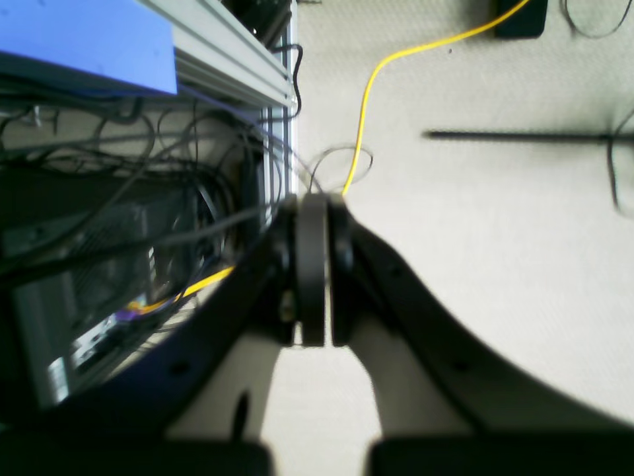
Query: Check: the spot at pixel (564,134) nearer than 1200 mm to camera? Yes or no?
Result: Yes
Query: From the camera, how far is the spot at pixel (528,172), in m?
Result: About 0.631 m
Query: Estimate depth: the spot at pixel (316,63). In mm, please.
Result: About 622 mm
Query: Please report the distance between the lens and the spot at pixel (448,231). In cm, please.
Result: About 67.6 cm
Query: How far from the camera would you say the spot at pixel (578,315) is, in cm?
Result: About 68.9 cm
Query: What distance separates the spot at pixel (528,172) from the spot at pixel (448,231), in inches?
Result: About 6.7 in
